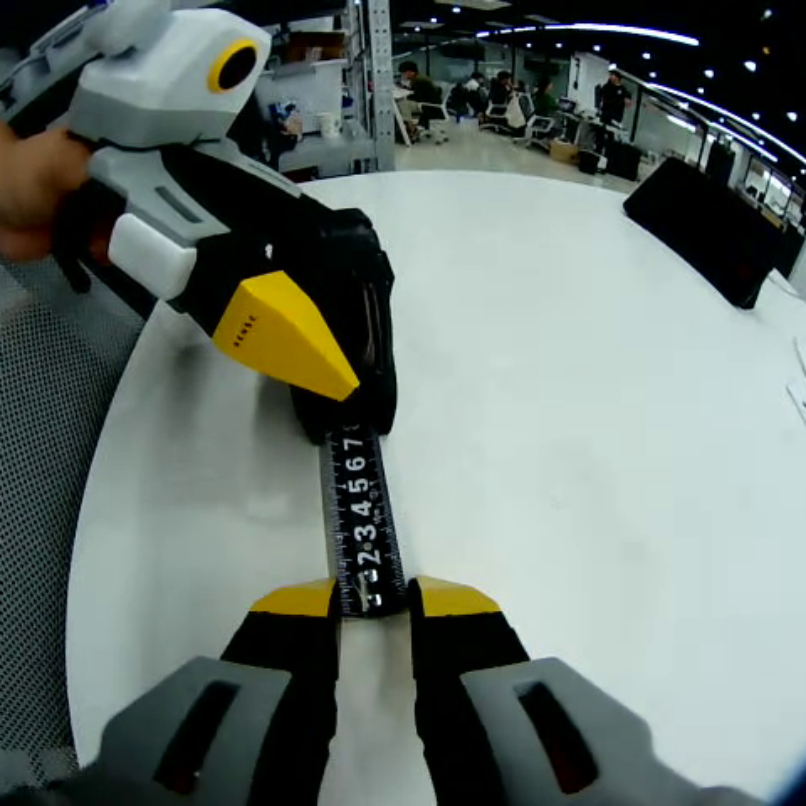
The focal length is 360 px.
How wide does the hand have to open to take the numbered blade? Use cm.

2.4 cm.

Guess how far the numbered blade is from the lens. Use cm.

11.9 cm.

